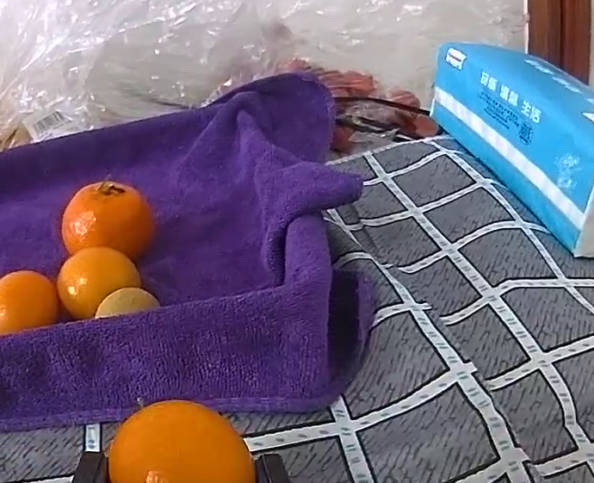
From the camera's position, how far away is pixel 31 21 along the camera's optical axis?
1.191 ft

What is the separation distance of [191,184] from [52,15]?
0.18 metres

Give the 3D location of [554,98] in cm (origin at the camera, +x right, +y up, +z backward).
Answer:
(13.3, 7.6, -24.2)

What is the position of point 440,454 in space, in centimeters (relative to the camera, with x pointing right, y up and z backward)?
(4.4, -6.0, -14.4)

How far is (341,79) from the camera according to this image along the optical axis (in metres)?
0.39

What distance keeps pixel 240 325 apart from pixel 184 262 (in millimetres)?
87

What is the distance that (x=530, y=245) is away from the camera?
228mm

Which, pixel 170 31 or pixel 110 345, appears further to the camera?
pixel 170 31

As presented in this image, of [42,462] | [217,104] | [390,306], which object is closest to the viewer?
[42,462]

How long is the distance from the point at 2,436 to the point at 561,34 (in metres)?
0.60

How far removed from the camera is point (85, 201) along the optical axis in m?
0.23

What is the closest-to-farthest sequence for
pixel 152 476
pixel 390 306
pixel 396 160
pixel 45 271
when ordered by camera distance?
pixel 152 476
pixel 390 306
pixel 45 271
pixel 396 160

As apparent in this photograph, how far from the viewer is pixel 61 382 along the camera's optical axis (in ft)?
0.51

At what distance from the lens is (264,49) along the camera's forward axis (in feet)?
1.16

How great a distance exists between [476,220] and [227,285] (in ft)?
0.40

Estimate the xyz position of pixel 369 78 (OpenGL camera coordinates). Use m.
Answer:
(0.058, 0.122, -0.386)

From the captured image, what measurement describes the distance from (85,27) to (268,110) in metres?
0.14

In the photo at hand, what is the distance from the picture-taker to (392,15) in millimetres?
408

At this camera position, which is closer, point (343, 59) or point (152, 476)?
point (152, 476)

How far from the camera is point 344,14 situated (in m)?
0.42

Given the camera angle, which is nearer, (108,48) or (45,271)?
(45,271)

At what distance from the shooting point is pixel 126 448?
0.10 metres

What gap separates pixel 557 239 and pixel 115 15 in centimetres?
29.8
